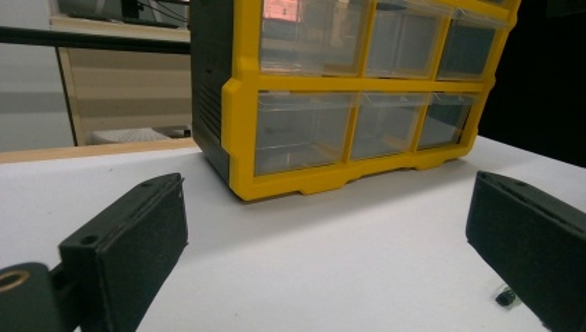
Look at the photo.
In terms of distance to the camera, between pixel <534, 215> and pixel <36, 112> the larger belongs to pixel <36, 112>.
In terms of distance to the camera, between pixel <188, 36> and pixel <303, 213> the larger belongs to pixel <188, 36>.
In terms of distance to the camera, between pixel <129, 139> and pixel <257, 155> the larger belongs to pixel <129, 139>.
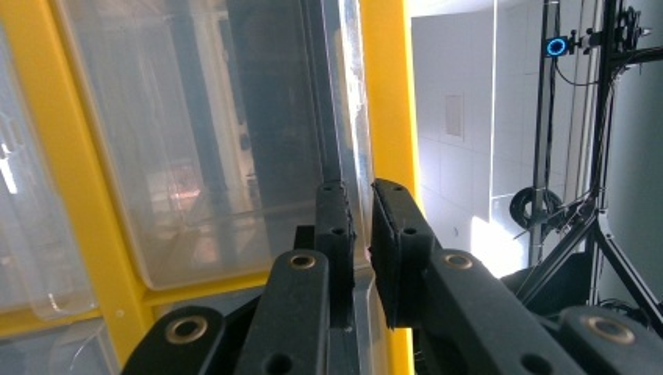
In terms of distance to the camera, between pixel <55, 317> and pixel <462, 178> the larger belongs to pixel <462, 178>.
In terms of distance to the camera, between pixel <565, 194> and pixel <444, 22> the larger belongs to pixel <444, 22>.
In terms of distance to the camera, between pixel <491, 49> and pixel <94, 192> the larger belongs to pixel <491, 49>.
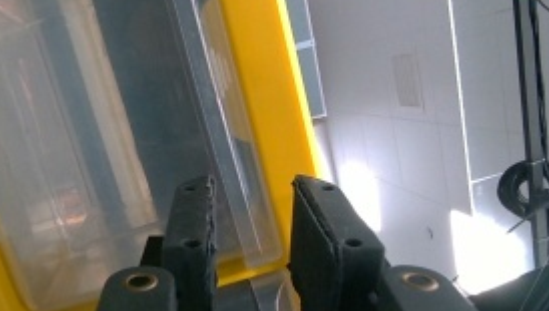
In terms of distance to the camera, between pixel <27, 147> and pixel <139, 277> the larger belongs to pixel <27, 147>.
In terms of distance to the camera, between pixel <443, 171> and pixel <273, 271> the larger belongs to pixel <443, 171>.
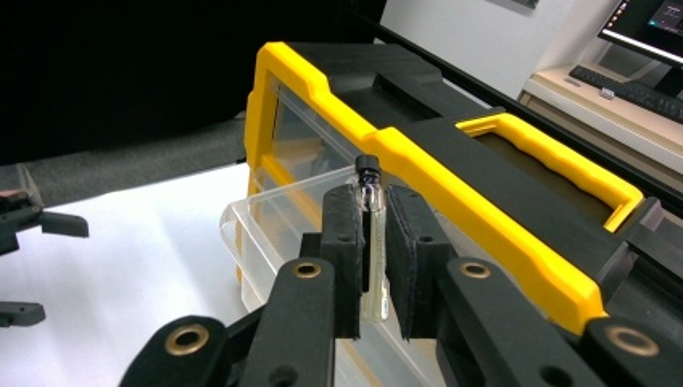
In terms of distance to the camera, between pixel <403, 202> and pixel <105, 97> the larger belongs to pixel <105, 97>.
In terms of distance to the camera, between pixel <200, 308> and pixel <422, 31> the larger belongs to pixel <422, 31>.
